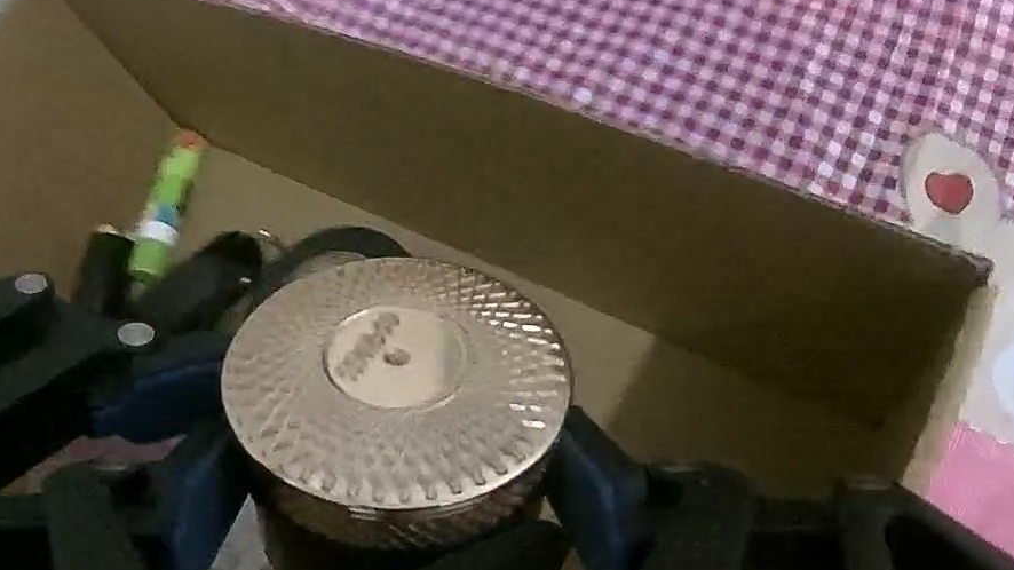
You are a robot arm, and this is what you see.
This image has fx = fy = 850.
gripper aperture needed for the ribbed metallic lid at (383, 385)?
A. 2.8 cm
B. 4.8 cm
B. 4.8 cm
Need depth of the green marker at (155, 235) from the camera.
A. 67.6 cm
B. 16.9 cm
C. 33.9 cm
C. 33.9 cm
